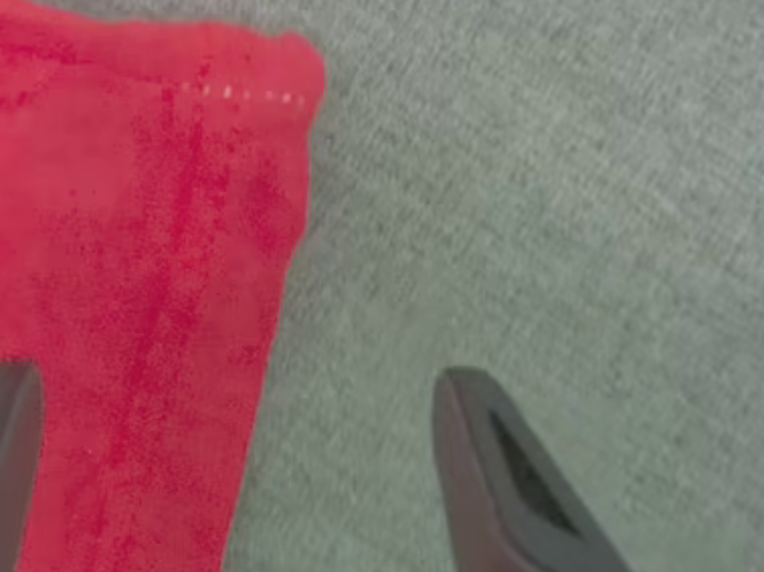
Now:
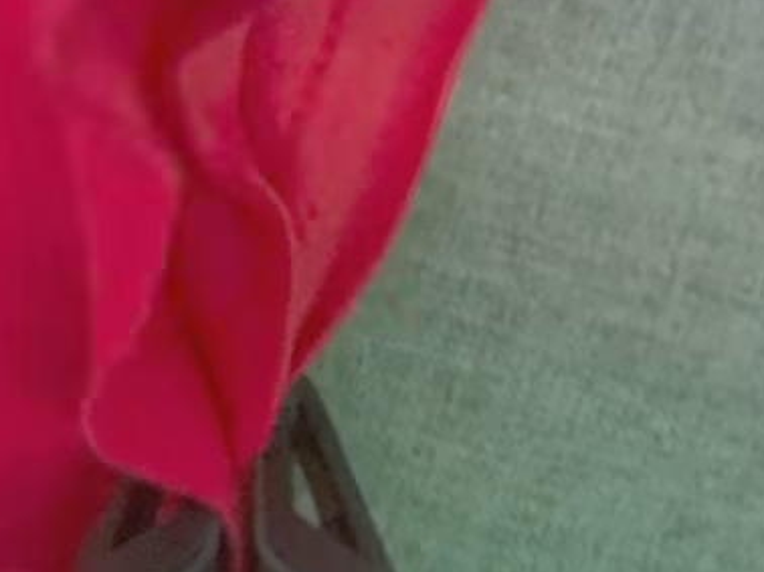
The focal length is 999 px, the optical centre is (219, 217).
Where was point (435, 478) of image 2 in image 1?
out of view
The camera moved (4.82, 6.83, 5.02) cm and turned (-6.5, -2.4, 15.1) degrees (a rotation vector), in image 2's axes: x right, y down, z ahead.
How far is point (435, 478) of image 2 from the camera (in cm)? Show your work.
Match in image 1: out of view, so can't triangulate
Depth: about 10.2 cm
